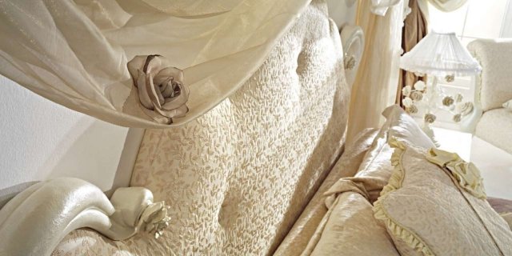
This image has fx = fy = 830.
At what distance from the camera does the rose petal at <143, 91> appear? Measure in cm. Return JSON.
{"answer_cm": 157}
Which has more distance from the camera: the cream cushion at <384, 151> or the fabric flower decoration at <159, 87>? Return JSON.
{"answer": "cream cushion"}
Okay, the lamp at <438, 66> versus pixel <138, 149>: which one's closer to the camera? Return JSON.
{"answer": "pixel <138, 149>"}
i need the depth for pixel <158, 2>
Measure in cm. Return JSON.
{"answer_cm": 160}
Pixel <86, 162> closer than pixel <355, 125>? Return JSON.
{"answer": true}
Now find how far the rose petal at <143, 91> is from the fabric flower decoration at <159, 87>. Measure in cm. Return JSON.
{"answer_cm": 4}
